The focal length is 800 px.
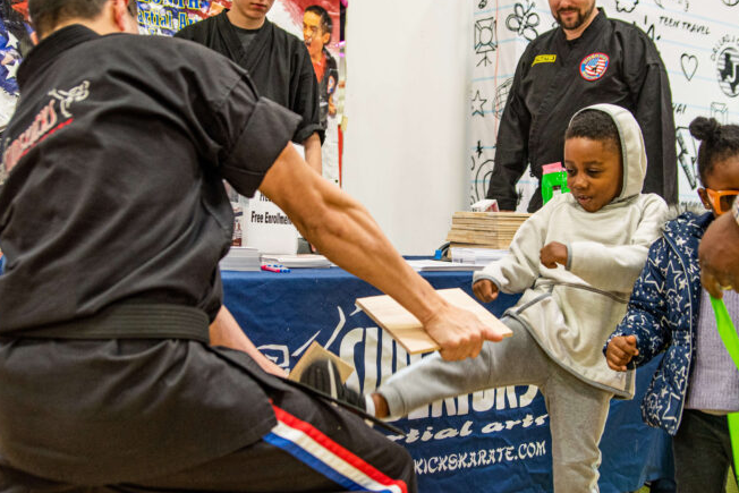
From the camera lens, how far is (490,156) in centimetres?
453

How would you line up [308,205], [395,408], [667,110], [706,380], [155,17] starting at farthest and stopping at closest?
[155,17], [667,110], [395,408], [706,380], [308,205]

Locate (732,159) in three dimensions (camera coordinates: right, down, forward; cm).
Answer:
(86, -21, 185)

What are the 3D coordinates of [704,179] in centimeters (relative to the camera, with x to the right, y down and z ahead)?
(82, -16, 192)

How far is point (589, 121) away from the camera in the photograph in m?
2.22

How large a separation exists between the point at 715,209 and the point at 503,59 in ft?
8.84

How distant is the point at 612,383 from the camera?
7.01 ft

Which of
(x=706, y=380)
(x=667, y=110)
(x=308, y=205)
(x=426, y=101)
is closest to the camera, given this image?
(x=308, y=205)

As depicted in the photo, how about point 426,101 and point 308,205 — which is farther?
point 426,101

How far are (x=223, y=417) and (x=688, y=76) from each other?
4925mm

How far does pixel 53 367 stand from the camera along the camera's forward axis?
1.12 meters

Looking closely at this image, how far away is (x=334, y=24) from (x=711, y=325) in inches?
115

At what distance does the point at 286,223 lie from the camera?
2.56 meters

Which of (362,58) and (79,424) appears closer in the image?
(79,424)

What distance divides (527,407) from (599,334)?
48 centimetres

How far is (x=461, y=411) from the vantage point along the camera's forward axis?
2.40 m

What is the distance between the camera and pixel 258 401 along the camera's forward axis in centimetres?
121

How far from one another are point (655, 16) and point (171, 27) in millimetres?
3075

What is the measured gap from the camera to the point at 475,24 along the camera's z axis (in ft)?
15.2

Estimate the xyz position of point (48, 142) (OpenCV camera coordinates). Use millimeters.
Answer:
(-468, -152, 1183)

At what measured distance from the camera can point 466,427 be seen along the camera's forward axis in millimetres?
2409

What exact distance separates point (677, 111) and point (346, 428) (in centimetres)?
465

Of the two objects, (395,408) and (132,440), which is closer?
(132,440)
